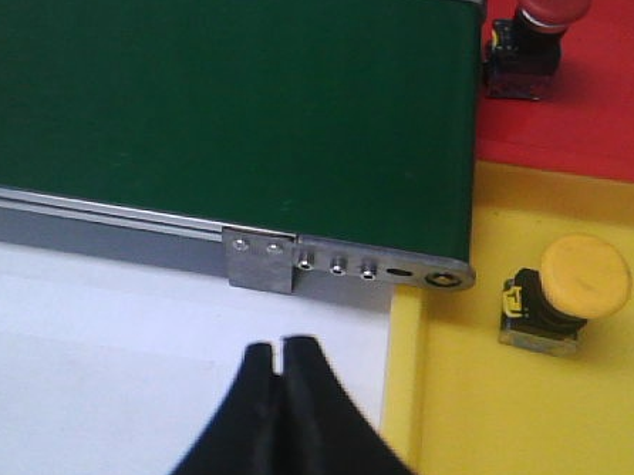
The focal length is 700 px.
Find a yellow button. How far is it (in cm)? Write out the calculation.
Position in the image: (584, 273)
Endpoints: (540, 277), (630, 277)
Size in pixels = 630 - 540 = 90 px
Physical size ≈ 3.6 cm
Depth = focal length × physical size / size in pixels = 700 × 3.6 / 90 = 28.0 cm
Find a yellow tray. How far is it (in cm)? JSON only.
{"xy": [594, 454], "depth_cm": 33.5}
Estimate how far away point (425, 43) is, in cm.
36.0
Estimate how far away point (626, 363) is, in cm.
35.6
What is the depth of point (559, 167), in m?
0.372
